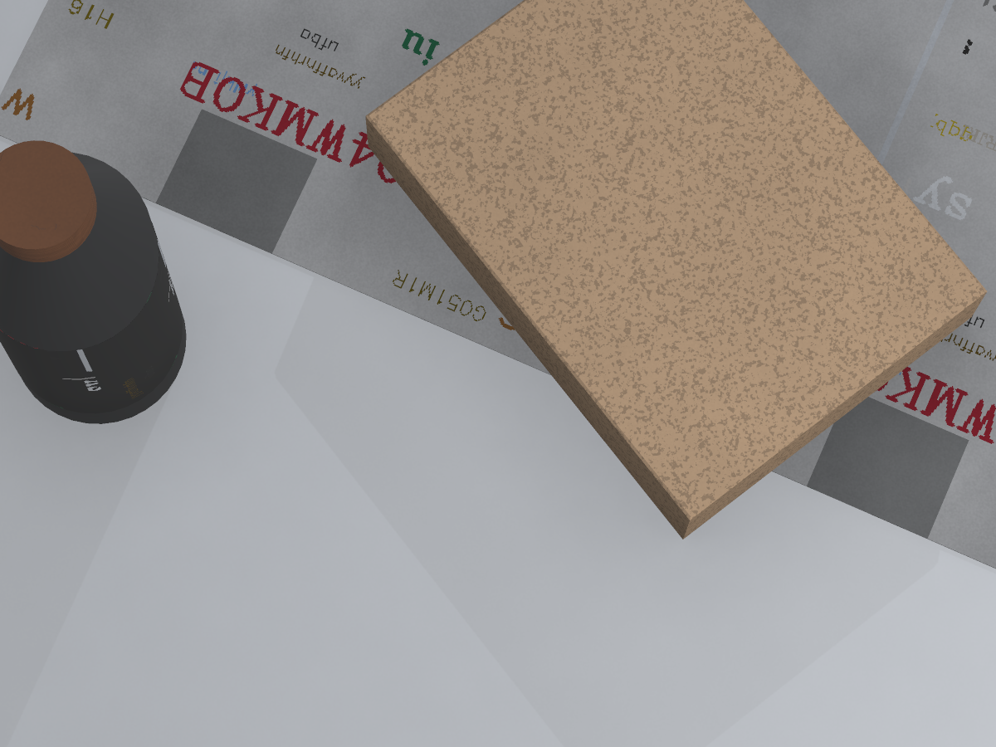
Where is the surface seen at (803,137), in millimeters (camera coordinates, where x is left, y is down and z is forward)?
(-94, -72, 989)

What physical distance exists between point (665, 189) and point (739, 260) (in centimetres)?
3.1

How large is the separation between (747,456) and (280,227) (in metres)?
0.167

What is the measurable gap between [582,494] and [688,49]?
141 millimetres

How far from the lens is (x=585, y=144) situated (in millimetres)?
988

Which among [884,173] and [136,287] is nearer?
[136,287]

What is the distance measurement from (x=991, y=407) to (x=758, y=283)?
8.7 cm

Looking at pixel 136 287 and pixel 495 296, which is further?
pixel 495 296

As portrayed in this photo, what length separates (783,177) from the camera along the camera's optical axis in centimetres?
98.6

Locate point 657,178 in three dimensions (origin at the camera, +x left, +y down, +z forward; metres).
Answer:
(-0.049, -0.059, 0.985)

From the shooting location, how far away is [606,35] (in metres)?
0.996

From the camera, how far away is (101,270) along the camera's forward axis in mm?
880

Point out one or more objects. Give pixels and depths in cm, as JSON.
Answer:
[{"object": "box", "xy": [674, 231], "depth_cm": 98.1}]

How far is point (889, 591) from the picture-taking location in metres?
0.990

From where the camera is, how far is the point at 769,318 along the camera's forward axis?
38.40 inches

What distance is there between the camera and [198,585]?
988mm

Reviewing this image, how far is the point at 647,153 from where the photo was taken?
98.7cm
